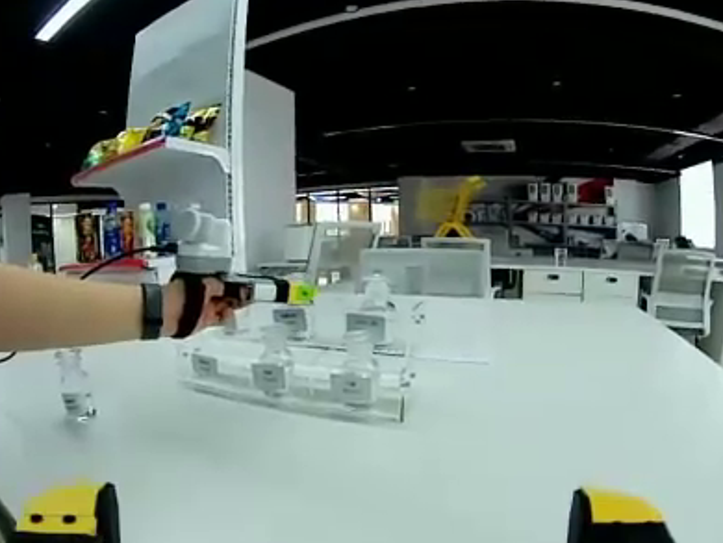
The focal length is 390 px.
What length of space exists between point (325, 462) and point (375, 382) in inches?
4.67

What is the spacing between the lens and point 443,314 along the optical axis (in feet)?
3.324

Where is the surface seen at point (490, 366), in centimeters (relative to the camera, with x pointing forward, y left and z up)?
(60.0, -21.1, -15.1)

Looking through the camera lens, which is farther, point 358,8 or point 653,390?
point 358,8

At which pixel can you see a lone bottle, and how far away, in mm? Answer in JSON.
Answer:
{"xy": [73, 384], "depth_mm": 377}

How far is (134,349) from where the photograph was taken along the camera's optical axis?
0.711 meters

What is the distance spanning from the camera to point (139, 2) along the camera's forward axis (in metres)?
2.055

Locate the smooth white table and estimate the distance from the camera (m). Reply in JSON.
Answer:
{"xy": [514, 471], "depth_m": 0.305}

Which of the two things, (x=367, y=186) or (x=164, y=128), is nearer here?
(x=164, y=128)

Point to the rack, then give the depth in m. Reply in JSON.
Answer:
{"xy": [291, 384], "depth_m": 0.467}

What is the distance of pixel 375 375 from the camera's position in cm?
43.5

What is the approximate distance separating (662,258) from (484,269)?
1669 mm

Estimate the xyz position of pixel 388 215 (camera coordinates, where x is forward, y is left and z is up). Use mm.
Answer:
(5794, -403, 832)

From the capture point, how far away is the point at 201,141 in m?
1.258

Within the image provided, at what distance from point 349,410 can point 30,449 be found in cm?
39.5

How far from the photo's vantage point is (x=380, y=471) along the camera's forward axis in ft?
1.057

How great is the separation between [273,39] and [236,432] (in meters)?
3.435

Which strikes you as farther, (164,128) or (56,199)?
(56,199)

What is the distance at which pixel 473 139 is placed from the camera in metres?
5.531

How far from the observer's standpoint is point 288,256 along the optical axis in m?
3.036
